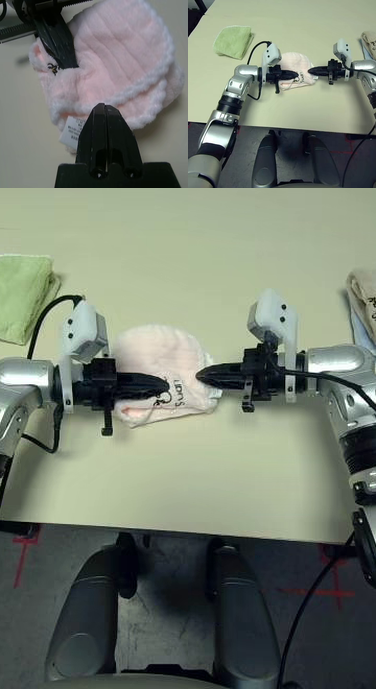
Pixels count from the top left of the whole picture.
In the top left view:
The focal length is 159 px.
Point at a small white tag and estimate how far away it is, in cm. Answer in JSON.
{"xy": [70, 133], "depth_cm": 12.5}
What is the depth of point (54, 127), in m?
0.16
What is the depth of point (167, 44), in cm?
12.4
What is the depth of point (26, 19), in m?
0.19
